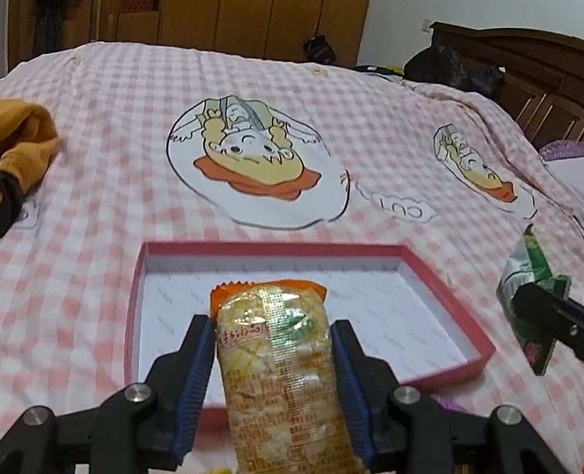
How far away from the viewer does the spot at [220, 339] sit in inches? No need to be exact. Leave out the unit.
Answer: 4
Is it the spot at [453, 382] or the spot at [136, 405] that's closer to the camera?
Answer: spot at [136, 405]
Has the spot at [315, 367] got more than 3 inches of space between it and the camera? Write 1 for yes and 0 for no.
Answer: 1
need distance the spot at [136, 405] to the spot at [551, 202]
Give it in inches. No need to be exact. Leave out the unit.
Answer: 39
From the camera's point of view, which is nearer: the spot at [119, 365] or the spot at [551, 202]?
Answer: spot at [119, 365]
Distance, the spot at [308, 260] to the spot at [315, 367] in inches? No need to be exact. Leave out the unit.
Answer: 10
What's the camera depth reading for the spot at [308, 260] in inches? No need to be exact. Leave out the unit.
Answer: 14
